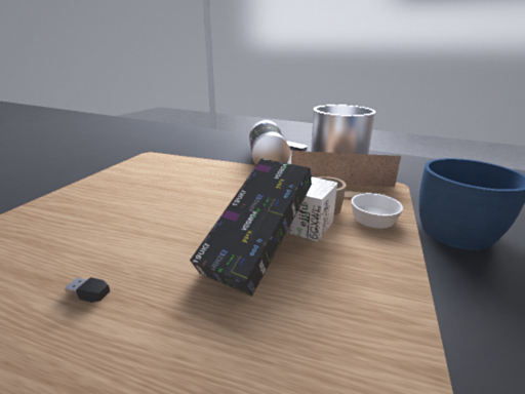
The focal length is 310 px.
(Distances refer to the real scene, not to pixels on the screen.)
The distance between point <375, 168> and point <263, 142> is 6.1 inches.
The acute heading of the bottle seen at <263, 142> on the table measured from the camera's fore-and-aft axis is 5 deg.
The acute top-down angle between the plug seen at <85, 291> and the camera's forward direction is 74 deg.
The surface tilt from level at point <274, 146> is 90 deg.
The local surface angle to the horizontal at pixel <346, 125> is 90 deg.
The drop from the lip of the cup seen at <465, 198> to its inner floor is 2.3 inches.
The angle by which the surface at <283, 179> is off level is 26 deg.
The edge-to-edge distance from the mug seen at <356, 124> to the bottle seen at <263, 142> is 1.7 inches.
